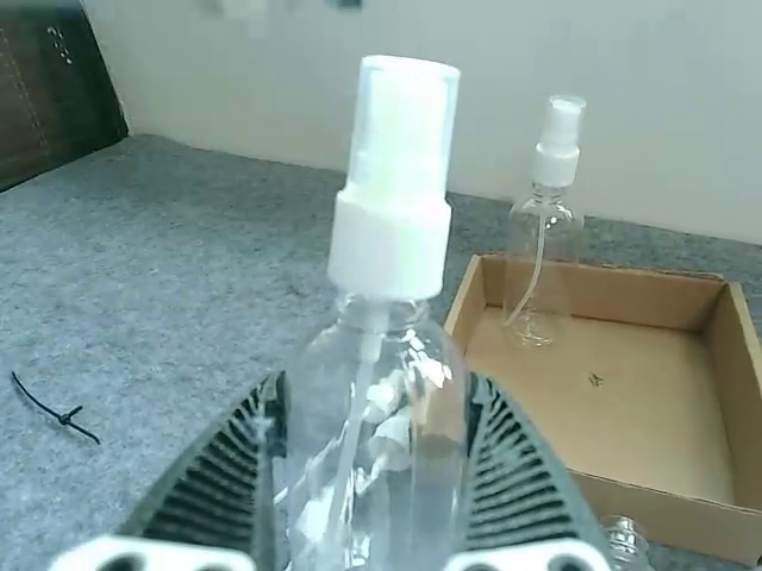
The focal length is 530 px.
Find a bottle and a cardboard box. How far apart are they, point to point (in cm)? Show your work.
Bottle: at (543, 226), depth ~ 29.6 cm
Cardboard box: at (644, 397), depth ~ 29.8 cm
Offset in the image plane ~ 11.0 cm
Depth offset = 29.8 - 29.6 = 0.2 cm
Distance = sqrt(offset in the image plane**2 + depth offset**2) = sqrt(11.0**2 + 0.2**2) = 11.0 cm
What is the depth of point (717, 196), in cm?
40.7
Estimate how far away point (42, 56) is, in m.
0.624
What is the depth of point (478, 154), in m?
0.485
